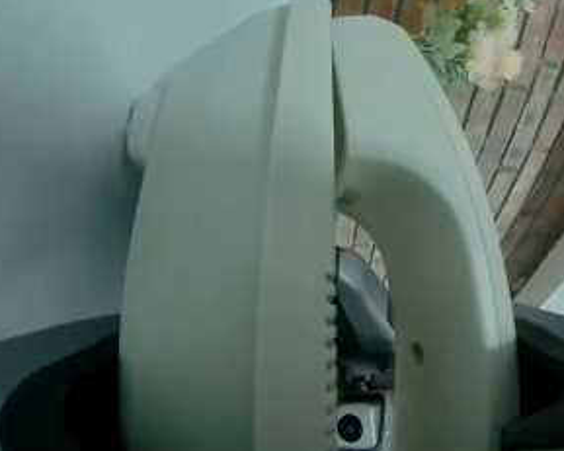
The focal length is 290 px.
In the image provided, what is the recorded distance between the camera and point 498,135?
0.491 m

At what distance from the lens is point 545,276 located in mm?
628

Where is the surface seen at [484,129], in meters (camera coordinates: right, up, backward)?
(0.411, 0.183, -0.491)

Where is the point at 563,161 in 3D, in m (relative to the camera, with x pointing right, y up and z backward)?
(0.633, 0.118, -0.482)

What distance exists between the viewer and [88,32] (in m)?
0.062

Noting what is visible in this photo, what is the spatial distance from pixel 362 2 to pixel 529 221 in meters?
0.678

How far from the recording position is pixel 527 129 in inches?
18.21

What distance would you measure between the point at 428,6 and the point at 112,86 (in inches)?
16.95

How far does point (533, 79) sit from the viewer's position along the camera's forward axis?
391 mm

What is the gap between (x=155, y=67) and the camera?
0.304 feet

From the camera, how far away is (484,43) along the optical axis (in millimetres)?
278

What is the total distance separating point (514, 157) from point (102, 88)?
71.4 centimetres

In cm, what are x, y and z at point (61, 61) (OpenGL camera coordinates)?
(-5.7, 3.7, -5.9)

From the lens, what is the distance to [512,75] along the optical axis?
29.2 centimetres

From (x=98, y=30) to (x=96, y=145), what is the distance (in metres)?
0.033

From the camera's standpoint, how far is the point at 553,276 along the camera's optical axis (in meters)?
0.595

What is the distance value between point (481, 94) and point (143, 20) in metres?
0.587

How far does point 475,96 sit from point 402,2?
0.229 meters
